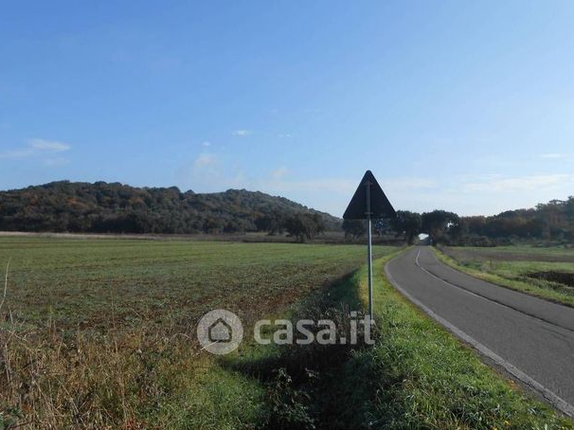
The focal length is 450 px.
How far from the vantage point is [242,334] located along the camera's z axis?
9.21 m

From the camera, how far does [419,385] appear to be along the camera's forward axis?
16.1ft

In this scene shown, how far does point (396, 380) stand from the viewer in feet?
17.3

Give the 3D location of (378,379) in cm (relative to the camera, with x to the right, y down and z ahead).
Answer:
(112, 202, 549)

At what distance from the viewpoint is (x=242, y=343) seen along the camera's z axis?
8.69 metres

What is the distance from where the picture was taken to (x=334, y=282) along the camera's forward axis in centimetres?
2146

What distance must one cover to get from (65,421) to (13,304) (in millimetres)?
11869

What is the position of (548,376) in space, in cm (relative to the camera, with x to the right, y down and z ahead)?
(364, 224, 622)

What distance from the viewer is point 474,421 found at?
4134 millimetres

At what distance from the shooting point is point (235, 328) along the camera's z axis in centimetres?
962

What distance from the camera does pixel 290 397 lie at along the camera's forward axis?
6.04 m

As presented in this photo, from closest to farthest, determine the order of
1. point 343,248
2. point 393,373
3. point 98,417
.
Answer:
point 98,417, point 393,373, point 343,248

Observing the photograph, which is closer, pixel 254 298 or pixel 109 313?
pixel 109 313

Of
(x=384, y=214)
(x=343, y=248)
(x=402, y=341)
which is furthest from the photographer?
(x=343, y=248)

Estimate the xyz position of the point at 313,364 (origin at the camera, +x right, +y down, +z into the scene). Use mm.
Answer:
(426, 2360, 7073)

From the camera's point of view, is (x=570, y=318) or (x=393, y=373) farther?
(x=570, y=318)

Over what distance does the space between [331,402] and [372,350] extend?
95 centimetres

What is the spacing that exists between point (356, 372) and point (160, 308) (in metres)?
9.53

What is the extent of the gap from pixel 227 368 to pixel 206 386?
109 centimetres

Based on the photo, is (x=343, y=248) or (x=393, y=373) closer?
(x=393, y=373)

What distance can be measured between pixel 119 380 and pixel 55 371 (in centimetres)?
68

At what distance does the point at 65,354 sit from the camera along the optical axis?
5819 mm

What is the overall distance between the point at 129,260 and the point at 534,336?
1405 inches
